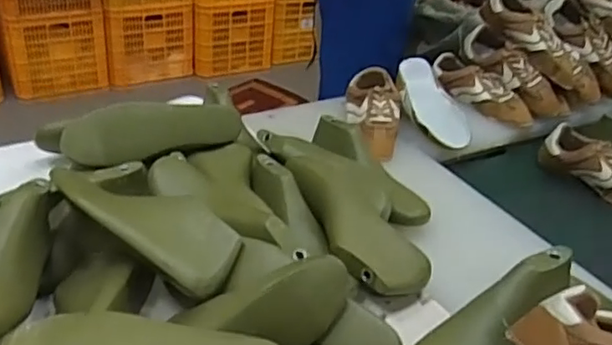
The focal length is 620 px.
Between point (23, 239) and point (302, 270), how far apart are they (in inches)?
10.74

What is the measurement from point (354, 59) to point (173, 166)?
923mm

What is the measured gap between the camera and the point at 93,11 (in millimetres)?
2743

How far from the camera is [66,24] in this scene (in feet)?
8.92

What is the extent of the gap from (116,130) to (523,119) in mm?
756

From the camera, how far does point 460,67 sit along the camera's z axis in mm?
1260

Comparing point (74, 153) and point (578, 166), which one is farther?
point (578, 166)

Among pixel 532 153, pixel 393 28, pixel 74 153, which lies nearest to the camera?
pixel 74 153

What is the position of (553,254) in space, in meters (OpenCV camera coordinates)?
(0.257, 0.085, 0.640)

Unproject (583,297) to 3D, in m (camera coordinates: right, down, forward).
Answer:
(0.232, 0.105, 0.515)

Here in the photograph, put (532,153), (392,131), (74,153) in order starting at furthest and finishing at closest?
(532,153) > (392,131) > (74,153)

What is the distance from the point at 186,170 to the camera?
767mm

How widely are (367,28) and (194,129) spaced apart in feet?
2.69

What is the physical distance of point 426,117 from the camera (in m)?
1.10

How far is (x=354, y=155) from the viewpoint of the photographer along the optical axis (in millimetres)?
905

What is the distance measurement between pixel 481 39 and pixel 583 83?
8.87 inches

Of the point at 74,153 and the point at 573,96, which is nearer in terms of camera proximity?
the point at 74,153

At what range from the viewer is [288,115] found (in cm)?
113.1

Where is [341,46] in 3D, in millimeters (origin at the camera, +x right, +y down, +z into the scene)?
(91, -325, 1582)

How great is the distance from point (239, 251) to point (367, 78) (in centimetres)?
57.4

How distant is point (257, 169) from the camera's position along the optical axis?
84.5 cm

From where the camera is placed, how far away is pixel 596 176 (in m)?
1.07

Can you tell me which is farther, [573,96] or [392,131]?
[573,96]
